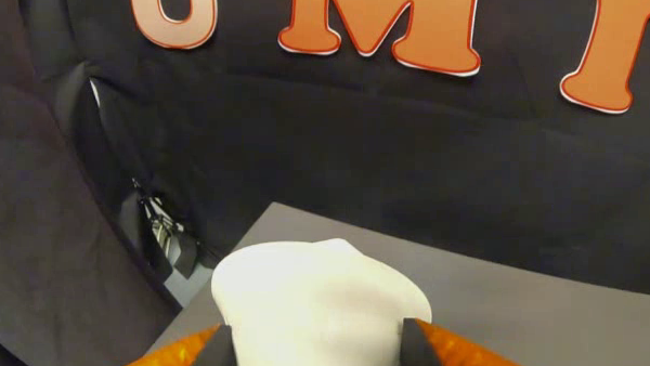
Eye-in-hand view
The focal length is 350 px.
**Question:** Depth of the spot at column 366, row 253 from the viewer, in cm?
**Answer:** 23.1

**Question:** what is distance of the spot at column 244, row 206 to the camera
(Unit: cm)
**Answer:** 99.7

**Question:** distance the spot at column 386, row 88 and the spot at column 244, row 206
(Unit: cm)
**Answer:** 57.5

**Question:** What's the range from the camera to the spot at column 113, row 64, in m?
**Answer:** 0.757

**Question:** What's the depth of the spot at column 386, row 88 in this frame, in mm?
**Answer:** 629

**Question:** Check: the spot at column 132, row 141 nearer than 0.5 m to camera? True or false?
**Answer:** False

